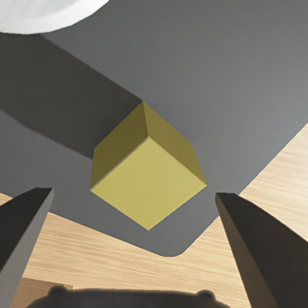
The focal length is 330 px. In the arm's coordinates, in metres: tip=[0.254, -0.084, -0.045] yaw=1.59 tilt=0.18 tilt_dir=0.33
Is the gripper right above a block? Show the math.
Block: at (145, 168)
Going straight down, the gripper lands at: (132, 159)
Error right in the image: about 0.008 m
Error up in the image: about -0.006 m
Image right, in the arm's axes = (cos(yaw), sin(yaw)) = (cos(1.59), sin(1.59)) = (-0.019, 1.000)
Image up, in the arm's axes = (-sin(yaw), cos(yaw)) = (-1.000, -0.019)
Move = error right * image right + error up * image up = 0.008 * (-0.019, 1.000) + (-0.006) * (-1.000, -0.019) = (0.006, 0.008) m
Goal = tip + move = (0.254, -0.084) + (0.006, 0.008) = (0.260, -0.076) m
Length of the move = sqrt(0.006^2 + 0.008^2) = 0.010 m
Lined up (within 0.02 m)? 0.010 < 0.02, so yes
